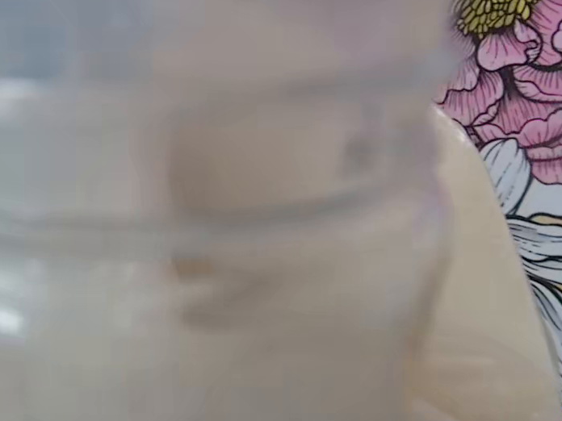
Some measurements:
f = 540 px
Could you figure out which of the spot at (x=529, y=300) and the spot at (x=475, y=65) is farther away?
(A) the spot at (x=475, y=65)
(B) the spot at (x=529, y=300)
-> A
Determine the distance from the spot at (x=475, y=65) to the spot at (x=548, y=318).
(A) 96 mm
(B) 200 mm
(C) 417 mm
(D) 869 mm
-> B
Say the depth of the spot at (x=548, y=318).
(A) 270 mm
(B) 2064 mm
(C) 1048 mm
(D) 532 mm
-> D
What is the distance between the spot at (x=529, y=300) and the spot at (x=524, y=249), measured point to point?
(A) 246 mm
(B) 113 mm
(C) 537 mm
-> A
